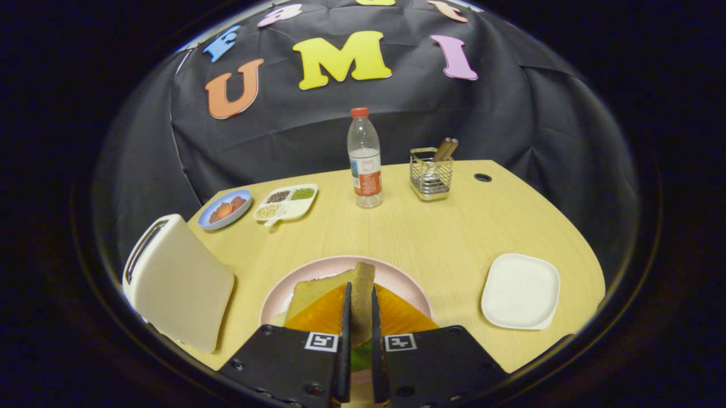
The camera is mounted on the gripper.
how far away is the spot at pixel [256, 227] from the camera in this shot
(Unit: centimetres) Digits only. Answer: 37.0
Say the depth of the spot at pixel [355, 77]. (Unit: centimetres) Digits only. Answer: 51.8
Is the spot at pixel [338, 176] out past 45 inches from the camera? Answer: No.
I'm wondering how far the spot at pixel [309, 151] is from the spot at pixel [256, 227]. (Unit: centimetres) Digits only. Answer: 43.6
